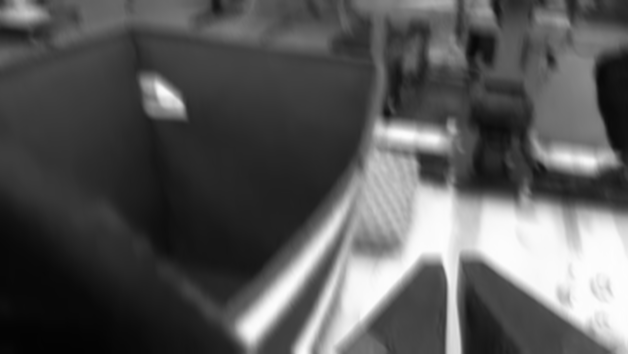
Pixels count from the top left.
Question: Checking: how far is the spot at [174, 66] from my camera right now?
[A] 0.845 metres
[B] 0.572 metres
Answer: [B] 0.572 metres

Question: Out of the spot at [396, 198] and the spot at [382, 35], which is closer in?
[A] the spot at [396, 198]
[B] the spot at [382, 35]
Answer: [A] the spot at [396, 198]

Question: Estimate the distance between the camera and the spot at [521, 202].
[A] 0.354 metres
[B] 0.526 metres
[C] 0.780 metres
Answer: [C] 0.780 metres

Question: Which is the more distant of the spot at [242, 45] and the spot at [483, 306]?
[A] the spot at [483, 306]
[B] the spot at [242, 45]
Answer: [B] the spot at [242, 45]

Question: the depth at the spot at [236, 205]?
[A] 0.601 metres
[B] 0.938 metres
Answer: [A] 0.601 metres

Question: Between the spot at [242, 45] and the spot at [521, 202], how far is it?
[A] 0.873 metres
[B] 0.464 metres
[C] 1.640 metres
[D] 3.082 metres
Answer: [B] 0.464 metres

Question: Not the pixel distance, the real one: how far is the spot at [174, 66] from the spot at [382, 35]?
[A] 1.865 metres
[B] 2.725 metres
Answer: [A] 1.865 metres

